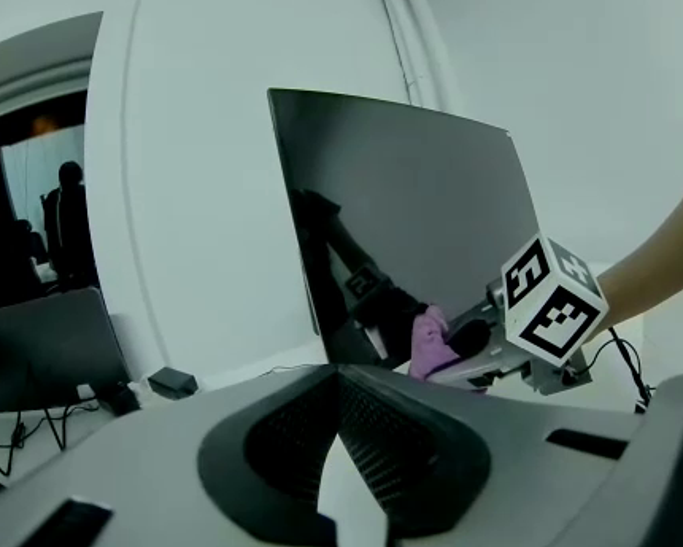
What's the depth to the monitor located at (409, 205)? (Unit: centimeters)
32.1 cm
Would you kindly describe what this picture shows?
A wide-angle gripper camera view shows a large dark screen against a white wall, with a pink cloth held near it by a second device carrying a cube with black-and-white markers, and a person's arm at the right.
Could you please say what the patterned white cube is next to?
The patterned white cube is next to a person's arm, in front of the large dark screen.
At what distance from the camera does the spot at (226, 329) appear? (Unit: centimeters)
59.4 cm
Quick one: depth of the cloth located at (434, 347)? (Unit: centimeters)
26.6 cm
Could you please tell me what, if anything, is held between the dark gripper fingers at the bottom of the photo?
Nothing
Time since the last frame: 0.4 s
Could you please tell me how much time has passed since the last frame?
0.4 s have passed since the last frame.
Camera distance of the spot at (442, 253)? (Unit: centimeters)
34.2 cm
